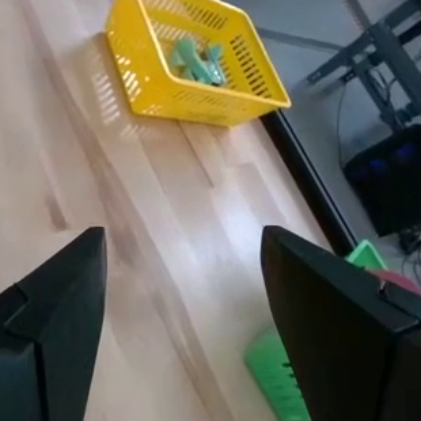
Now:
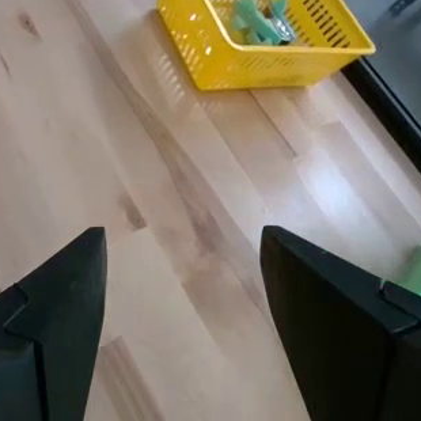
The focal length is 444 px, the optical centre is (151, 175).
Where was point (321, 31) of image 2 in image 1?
[247, 81]
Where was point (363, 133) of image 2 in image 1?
[272, 177]
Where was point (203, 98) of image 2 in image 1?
[136, 121]
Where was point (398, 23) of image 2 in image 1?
[313, 91]
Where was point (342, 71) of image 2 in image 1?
[261, 119]
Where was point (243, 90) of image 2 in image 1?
[173, 120]
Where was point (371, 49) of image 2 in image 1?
[287, 104]
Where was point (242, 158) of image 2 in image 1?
[164, 181]
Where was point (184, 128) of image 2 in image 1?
[115, 144]
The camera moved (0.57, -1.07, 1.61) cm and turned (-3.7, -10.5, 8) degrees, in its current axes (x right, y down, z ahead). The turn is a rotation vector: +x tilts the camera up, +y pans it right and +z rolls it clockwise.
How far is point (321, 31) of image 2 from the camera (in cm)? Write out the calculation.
In image 1: (247, 81)
Lens distortion: small
With the camera's turn undone = (247, 81) rotated by (3.7, 10.5, -8) degrees = (321, 25)
Disparity in y = 25 - 31 = -6 px, too small to triangulate
Depth by eye: about 37.3 cm
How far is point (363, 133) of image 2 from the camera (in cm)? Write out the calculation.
In image 1: (272, 177)
Lens distortion: small
With the camera's turn undone = (272, 177) rotated by (3.7, 10.5, -8) degrees = (362, 123)
Disparity in y = 123 - 133 = -10 px
Pixels from centre = 123 - 175 = -52 px
Depth = (focal length * move down - pixels from centre * move ahead) / disparity = (444 * (-1.07) - (-52) * 1.61) / (-10) = (-475.08 - (-83.72)) / (-10) = -391.36 / (-10) = 39.1 cm
